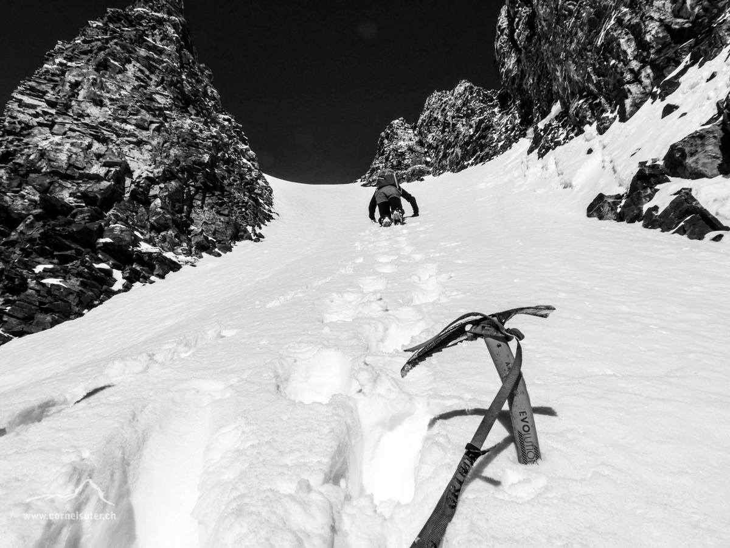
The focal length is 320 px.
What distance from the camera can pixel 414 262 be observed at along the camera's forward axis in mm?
6664

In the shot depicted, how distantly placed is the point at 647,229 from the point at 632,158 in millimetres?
3335

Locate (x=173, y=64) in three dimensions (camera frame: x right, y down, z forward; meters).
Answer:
(-13.60, -14.85, 22.70)

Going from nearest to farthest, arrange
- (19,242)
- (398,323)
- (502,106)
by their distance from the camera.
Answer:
1. (398,323)
2. (19,242)
3. (502,106)

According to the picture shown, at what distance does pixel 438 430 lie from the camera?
198 centimetres

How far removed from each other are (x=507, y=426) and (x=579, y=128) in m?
18.0

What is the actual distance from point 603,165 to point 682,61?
12.2 feet

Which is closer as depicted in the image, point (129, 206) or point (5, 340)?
point (5, 340)

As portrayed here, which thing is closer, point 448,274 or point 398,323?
point 398,323

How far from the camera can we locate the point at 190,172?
17312mm

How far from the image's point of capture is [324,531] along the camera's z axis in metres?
1.46

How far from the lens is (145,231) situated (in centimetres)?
1382

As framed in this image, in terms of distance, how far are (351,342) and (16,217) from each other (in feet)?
50.2

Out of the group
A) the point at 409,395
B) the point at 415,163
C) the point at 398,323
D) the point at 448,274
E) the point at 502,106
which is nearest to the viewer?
the point at 409,395

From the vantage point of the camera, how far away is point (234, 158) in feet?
75.9

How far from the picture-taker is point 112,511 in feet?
5.36

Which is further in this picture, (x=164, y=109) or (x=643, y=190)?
(x=164, y=109)

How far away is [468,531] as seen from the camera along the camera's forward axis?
1.40 m

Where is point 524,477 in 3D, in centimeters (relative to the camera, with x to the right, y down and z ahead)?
(80, 103, 161)

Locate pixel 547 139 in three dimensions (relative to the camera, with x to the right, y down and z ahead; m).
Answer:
(10.62, -7.83, 18.56)

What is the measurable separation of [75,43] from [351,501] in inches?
1149

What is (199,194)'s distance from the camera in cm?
1738

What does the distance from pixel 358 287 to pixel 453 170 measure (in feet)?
149
